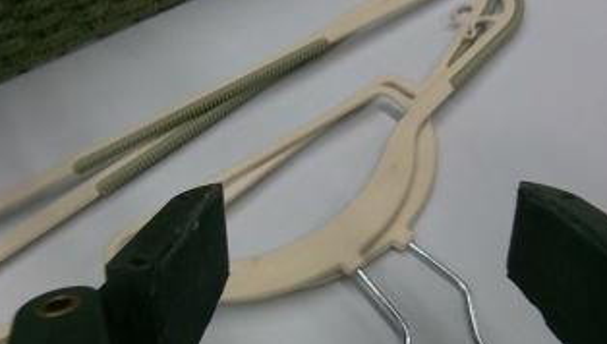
How far is the spot at x=584, y=76 from me, looking through this camera?
Approximately 8.4 inches

For the spot at x=403, y=149 and the spot at x=279, y=302, whose distance to the camera is larger?
The spot at x=403, y=149

What's the 3D distance the spot at x=101, y=8 to the spot at x=584, y=76?
Approximately 11.7 inches

